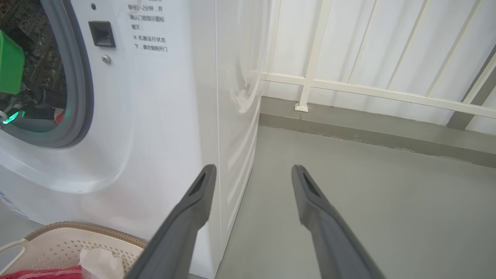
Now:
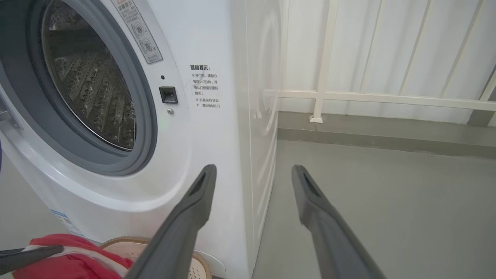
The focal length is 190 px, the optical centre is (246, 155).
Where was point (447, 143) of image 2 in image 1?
[427, 143]
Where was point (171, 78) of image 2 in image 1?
[104, 7]
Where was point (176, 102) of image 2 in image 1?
[112, 45]
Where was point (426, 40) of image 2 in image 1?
[419, 35]
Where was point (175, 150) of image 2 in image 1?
[117, 117]
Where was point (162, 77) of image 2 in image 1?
[93, 7]
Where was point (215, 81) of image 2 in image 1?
[160, 8]
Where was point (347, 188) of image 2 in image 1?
[327, 180]
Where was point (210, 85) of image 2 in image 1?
[152, 13]
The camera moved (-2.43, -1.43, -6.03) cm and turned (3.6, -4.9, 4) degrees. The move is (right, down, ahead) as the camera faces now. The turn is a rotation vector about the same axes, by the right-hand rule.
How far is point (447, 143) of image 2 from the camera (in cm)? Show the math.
Same point in image 1: (427, 143)
Lens distortion: too large to triangulate
Depth: about 88.9 cm
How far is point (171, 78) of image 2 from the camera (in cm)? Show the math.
Same point in image 1: (104, 7)
Lens distortion: too large to triangulate
Depth: about 24.0 cm
